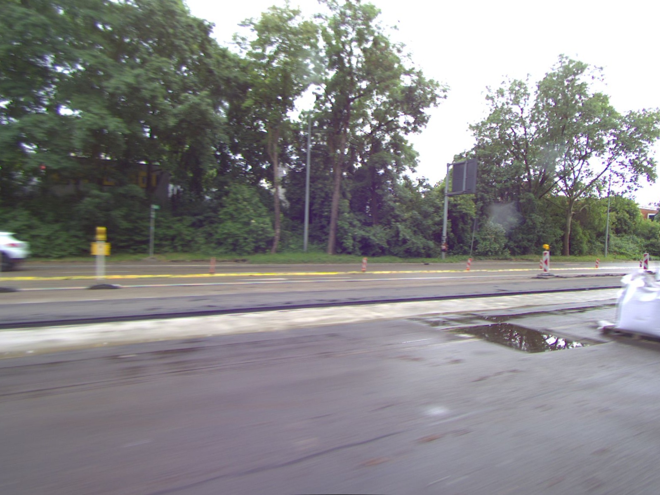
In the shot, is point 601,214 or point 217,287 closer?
point 217,287

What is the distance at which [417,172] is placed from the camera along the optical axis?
40.4 m

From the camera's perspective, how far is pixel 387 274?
1692 centimetres

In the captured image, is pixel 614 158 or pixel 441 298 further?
pixel 614 158

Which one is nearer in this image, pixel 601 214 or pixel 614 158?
pixel 614 158

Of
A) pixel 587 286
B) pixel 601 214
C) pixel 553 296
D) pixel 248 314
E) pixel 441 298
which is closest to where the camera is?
pixel 248 314

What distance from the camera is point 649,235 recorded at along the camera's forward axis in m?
53.3

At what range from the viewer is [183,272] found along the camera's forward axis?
1543cm

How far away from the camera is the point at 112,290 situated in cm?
1012

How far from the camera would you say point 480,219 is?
3668cm

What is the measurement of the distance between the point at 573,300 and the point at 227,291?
9.70 meters

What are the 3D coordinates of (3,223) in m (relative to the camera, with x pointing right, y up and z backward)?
(-14.90, 1.06, -19.08)

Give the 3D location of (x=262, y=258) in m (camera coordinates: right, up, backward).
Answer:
(-3.87, -0.60, -23.67)

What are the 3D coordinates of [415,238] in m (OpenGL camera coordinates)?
(6.30, 0.64, -29.79)

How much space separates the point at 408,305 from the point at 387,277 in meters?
5.59

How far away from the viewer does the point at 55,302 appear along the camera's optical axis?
8.19 meters

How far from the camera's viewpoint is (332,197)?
89.0 feet

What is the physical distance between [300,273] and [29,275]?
344 inches

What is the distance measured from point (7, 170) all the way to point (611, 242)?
59584 mm

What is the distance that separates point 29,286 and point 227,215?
1467 centimetres

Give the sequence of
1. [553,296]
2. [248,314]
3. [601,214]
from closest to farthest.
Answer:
[248,314], [553,296], [601,214]

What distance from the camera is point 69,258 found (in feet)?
64.6

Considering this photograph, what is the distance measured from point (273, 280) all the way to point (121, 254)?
11.8 metres
